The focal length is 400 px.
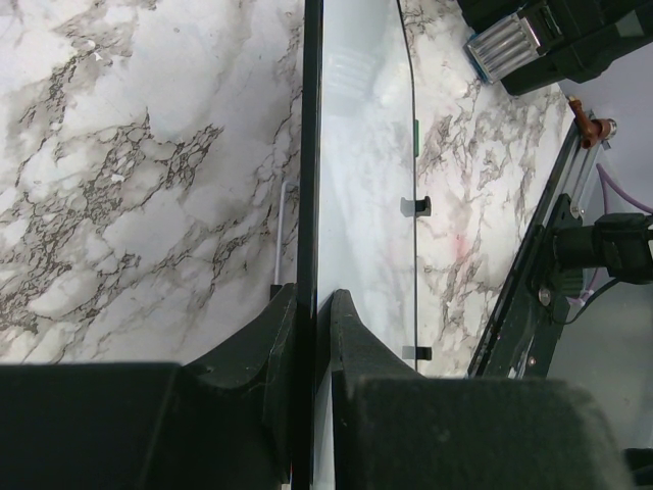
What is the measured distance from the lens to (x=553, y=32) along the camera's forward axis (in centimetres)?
47.5

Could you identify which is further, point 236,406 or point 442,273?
point 442,273

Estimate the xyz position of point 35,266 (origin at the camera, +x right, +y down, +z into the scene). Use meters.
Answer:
(-0.183, 0.011, 0.245)

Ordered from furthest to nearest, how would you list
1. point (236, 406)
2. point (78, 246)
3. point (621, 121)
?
point (621, 121), point (78, 246), point (236, 406)

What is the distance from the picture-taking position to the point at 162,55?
0.995ft

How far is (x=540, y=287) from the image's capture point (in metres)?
0.569

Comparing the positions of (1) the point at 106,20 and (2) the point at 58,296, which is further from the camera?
(1) the point at 106,20

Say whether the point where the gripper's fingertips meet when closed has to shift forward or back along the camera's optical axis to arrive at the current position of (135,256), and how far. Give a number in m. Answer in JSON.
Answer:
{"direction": "forward", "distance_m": 0.129}

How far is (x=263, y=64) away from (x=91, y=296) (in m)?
0.238

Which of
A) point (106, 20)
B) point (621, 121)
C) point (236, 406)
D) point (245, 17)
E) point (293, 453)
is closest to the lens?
point (236, 406)

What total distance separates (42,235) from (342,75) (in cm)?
21.4

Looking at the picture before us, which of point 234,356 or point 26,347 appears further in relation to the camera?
point 26,347

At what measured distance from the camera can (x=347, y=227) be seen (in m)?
0.168

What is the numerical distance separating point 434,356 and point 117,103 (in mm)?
382

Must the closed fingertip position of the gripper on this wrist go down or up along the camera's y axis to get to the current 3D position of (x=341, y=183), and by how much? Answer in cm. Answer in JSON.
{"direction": "up", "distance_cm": 4.5}

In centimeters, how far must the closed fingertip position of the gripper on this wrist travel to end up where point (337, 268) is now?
1.5

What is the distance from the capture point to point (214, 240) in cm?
31.2

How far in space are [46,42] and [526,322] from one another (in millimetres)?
594

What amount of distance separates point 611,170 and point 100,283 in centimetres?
89.1

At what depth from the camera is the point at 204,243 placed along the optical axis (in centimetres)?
30.7

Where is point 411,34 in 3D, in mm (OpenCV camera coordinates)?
(99, -258, 475)

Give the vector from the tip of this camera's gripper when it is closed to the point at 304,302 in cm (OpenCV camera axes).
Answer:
(-0.1, -0.3, -2.7)

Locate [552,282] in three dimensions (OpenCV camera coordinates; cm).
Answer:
(33.2, 4.8, 58.9)

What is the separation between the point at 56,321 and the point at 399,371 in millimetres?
254

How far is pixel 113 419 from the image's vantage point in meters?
0.032

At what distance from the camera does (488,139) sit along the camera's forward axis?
546mm

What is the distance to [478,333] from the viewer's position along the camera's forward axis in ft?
1.607
